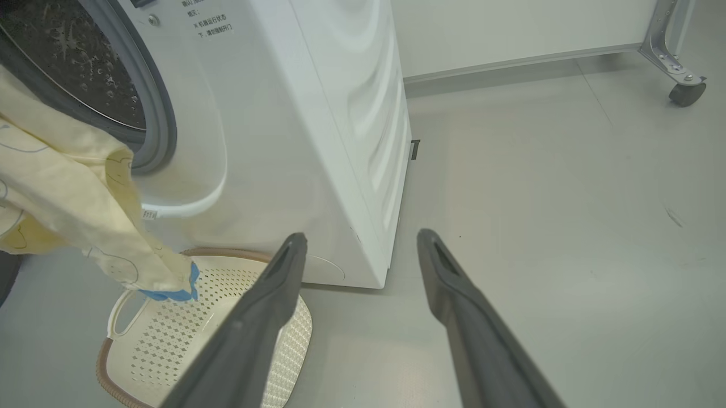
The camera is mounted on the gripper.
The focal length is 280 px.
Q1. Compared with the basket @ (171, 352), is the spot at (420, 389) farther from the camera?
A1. nope

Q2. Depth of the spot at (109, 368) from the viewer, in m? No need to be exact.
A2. about 0.36 meters

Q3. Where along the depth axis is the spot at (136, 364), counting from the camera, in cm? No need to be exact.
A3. about 40 centimeters

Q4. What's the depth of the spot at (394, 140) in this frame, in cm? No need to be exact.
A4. about 52 centimeters

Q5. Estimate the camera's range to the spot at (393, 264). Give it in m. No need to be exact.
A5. about 0.51 meters

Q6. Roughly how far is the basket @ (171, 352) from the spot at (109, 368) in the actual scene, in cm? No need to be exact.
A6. about 10 centimeters

